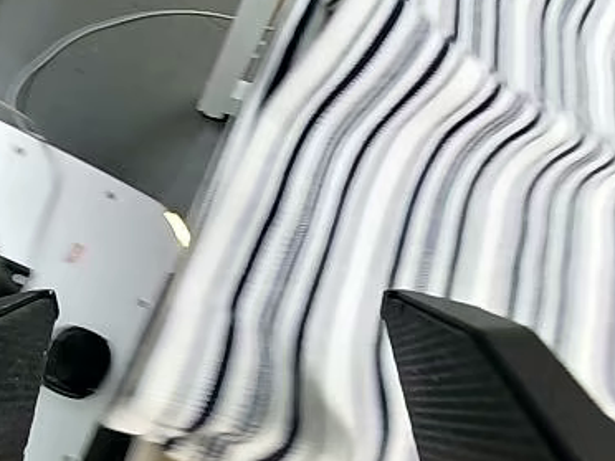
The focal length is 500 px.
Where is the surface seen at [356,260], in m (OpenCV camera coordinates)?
(0.017, 0.011, 0.180)

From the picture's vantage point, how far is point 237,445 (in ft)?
0.436

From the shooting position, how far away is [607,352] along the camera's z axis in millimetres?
209

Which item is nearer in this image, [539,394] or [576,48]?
[539,394]

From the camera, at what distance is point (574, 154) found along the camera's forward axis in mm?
244

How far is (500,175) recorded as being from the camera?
0.222 metres

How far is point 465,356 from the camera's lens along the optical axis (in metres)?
0.074

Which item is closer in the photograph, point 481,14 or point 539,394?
point 539,394

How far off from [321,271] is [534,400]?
11.2 cm

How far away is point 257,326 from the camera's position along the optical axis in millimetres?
152

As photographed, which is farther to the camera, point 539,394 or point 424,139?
point 424,139

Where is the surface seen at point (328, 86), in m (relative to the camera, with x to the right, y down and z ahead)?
(0.007, -0.054, 0.198)

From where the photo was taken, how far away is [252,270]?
6.28 inches

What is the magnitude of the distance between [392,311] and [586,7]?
0.277 metres

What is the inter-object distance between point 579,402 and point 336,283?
11.2 cm

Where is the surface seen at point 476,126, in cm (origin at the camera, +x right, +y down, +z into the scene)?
(6.9, -4.2, 22.6)

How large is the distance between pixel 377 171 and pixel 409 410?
11.6 cm

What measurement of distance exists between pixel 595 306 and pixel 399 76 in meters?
0.119

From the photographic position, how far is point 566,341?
0.205m

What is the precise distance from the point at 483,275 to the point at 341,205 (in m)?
0.061

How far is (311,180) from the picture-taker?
0.183 meters
